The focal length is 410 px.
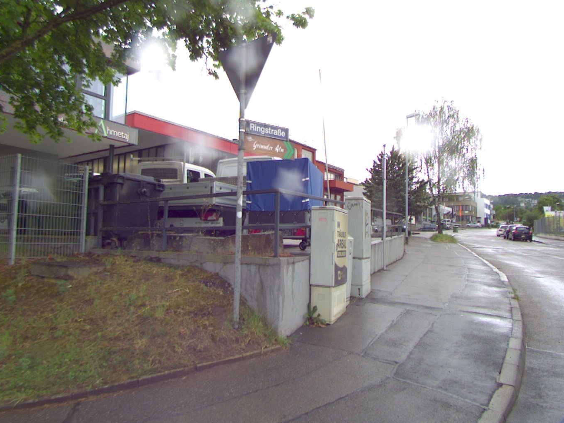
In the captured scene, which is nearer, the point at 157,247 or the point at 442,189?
the point at 157,247

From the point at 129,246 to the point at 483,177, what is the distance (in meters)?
43.4

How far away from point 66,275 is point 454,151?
39.4 meters

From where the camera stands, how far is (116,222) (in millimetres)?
6465

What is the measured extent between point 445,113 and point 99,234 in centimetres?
4288

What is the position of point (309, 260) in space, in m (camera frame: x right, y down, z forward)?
(0.34, 0.60, 5.24)

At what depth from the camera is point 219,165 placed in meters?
10.9

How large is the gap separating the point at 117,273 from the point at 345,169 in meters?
55.7

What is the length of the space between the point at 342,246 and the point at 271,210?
6.74 feet

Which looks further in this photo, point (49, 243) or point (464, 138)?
point (464, 138)

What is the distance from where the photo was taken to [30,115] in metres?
7.37

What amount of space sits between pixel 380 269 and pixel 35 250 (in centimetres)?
764

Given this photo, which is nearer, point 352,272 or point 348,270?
point 348,270

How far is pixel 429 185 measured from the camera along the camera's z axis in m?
42.0

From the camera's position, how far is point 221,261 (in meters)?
4.88

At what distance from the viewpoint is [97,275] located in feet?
16.3

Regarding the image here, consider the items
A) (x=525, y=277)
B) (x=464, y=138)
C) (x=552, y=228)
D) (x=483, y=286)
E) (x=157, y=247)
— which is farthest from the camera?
(x=552, y=228)

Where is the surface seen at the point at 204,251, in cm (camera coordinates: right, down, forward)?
(-106, 53, 555)

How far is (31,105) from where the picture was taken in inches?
286

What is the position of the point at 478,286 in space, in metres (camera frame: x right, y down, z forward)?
(3.99, 1.48, 8.74)

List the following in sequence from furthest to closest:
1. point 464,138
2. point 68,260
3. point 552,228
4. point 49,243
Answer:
1. point 552,228
2. point 464,138
3. point 49,243
4. point 68,260

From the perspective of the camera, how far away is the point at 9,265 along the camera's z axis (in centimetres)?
548

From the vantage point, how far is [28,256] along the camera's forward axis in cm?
599
